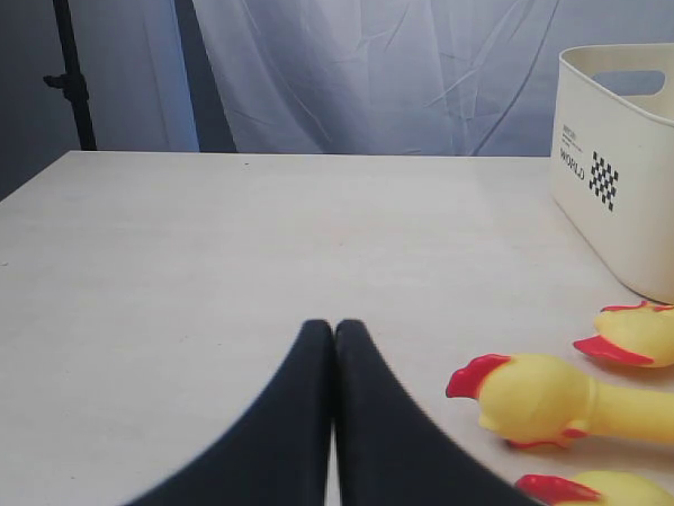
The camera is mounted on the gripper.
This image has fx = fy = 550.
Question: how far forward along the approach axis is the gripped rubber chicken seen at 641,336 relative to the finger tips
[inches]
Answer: Around 7.8 inches to go.

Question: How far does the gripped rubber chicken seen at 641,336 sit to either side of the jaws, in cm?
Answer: Roughly 19.3 centimetres right.

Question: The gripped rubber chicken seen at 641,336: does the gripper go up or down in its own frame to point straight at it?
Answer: Move down.

